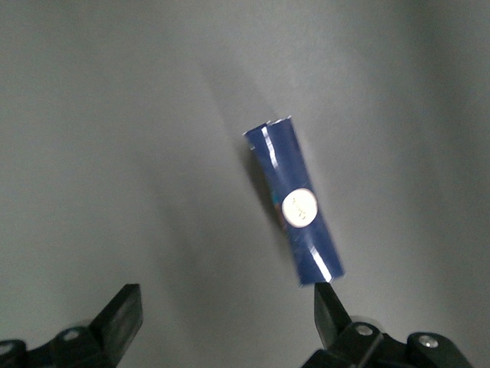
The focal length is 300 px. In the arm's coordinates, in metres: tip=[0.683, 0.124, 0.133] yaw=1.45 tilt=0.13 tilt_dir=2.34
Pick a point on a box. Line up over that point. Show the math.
Box: pixel (292, 202)
Spot straight below the gripper: (222, 225)
Gap right in the image ≈ 0.061 m
Gap up in the image ≈ 0.033 m
Image right, in the arm's axes = (cos(yaw), sin(yaw)) = (cos(1.45), sin(1.45)) = (0.121, 0.993)
Image up, in the arm's axes = (-sin(yaw), cos(yaw)) = (-0.993, 0.121)
Move = gap right × image right + gap up × image up = 0.061 × (0.121, 0.993) + 0.033 × (-0.993, 0.121) = (-0.025, 0.065) m
Goal = tip + move = (0.683, 0.124) + (-0.025, 0.065) = (0.658, 0.189) m
Length of the move = √((-0.025)² + 0.065²) = 0.070 m
Lined up before moving (within 0.02 m)? 0.070 ≥ 0.02, so no
